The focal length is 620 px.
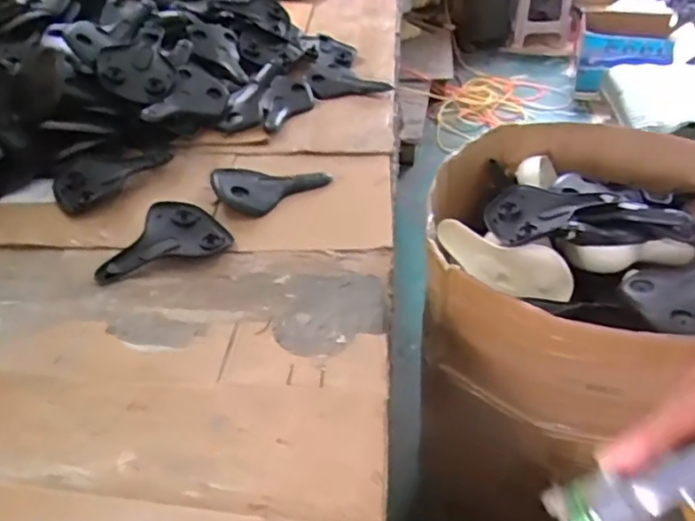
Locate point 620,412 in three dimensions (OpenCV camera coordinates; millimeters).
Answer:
(427, 238, 966)

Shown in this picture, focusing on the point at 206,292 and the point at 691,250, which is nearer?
the point at 206,292

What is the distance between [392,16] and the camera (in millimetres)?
2284

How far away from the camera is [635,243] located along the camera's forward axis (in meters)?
1.162

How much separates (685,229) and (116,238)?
109.0 centimetres

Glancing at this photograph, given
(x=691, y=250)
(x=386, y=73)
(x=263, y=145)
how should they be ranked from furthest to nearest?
(x=386, y=73)
(x=263, y=145)
(x=691, y=250)

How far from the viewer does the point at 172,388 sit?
0.861 m

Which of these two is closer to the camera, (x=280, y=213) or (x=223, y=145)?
(x=280, y=213)

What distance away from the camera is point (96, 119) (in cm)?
145.8

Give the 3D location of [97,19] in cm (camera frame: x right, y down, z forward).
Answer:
(-68.9, -66.7, 170.2)

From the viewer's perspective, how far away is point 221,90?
161.9cm

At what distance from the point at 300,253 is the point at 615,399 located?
0.590 m

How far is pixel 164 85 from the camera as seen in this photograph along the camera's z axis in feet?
4.871

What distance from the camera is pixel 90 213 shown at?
4.245 ft

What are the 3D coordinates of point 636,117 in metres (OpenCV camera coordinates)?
(1.203, -0.597, 2.572)

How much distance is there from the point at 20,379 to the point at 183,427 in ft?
0.869

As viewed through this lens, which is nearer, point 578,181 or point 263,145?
point 578,181

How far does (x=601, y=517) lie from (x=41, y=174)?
1378mm

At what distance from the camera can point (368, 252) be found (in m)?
1.173

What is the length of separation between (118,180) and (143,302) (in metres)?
0.394

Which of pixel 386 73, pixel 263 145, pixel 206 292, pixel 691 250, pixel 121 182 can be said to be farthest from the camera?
pixel 386 73

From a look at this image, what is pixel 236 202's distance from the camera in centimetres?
126.0

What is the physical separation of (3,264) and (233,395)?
609 millimetres
